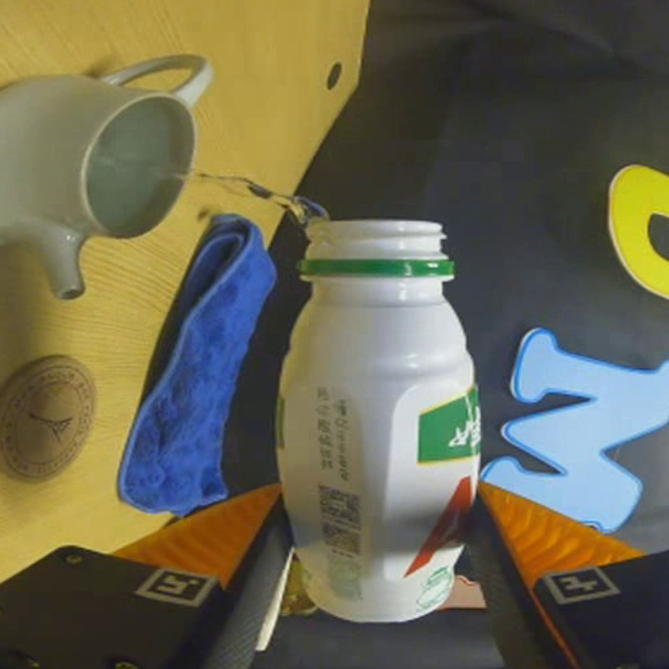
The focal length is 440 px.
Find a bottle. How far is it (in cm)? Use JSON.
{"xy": [376, 380], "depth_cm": 9.7}
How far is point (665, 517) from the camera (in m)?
0.541
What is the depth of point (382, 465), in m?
0.102
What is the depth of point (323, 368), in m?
0.101
